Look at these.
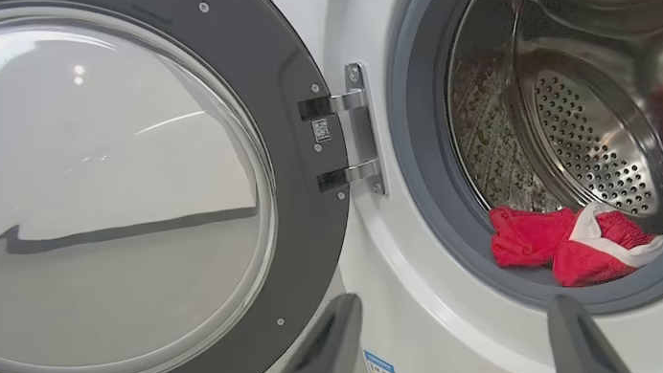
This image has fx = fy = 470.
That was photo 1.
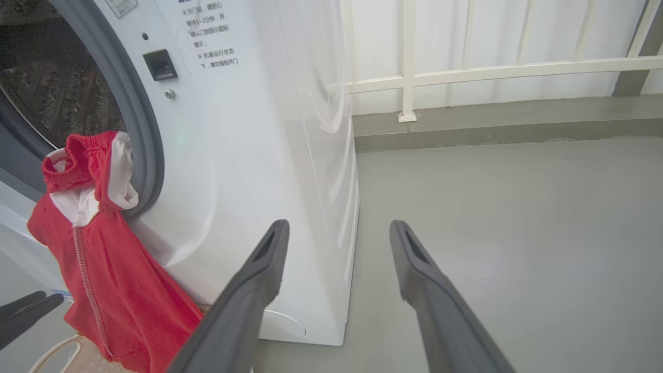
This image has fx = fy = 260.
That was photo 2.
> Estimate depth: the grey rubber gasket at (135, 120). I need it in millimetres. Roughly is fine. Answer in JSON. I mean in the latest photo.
{"estimate_mm": 233}
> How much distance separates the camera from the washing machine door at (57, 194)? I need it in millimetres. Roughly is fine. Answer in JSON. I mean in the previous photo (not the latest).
{"estimate_mm": 402}
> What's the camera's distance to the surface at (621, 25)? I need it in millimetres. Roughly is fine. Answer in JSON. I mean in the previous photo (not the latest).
{"estimate_mm": 592}
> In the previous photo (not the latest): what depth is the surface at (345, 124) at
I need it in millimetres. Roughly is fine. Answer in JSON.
{"estimate_mm": 511}
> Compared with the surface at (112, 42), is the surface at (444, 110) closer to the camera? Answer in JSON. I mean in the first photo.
{"estimate": false}
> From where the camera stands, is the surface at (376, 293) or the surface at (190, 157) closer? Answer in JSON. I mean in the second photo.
{"estimate": "surface at (190, 157)"}
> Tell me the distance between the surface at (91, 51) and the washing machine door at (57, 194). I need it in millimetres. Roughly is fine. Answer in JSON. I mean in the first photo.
{"estimate_mm": 108}
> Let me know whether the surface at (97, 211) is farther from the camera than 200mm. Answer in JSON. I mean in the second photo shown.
{"estimate": true}
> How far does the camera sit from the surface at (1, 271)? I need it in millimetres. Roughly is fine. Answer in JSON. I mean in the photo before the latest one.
{"estimate_mm": 395}
